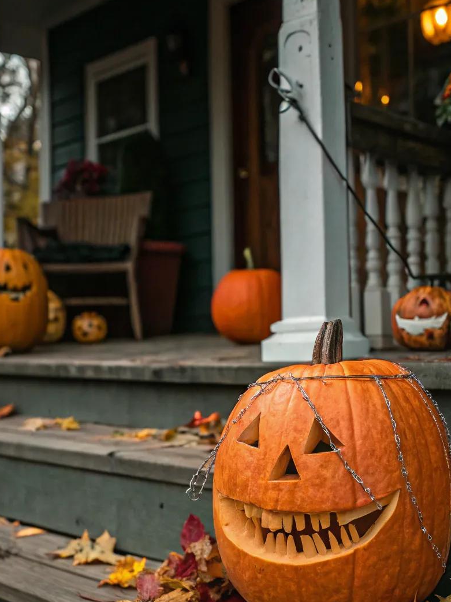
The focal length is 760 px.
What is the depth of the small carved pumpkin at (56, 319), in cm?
459.8
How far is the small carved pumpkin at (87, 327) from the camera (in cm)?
471.1
